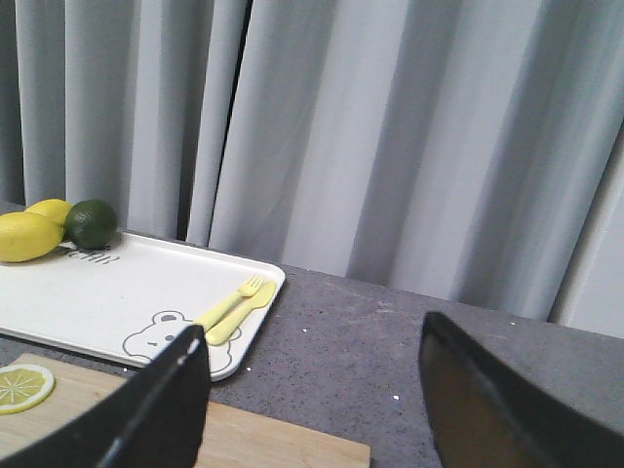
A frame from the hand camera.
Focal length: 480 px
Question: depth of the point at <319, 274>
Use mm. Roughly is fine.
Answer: 724

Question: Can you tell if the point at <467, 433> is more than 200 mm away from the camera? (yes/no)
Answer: no

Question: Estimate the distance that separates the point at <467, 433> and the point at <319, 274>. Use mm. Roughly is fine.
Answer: 640

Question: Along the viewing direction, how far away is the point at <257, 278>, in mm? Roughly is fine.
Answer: 662

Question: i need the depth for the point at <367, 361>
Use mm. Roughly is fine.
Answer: 540

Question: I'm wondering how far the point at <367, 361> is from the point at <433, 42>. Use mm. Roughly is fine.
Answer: 415

